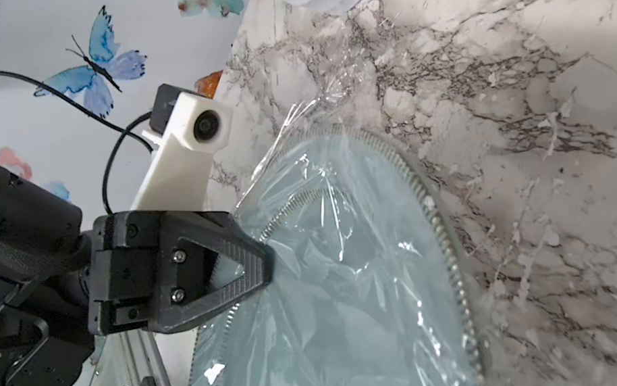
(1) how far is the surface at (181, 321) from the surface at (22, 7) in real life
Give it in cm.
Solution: 52.7 cm.
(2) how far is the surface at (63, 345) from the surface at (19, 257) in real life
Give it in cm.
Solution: 6.7 cm.
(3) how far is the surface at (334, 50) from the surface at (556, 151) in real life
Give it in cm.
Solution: 25.1 cm.
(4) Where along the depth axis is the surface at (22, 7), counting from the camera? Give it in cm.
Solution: 59.8 cm.
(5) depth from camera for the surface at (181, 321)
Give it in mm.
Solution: 259 mm.
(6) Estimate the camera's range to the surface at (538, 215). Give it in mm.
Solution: 234 mm.
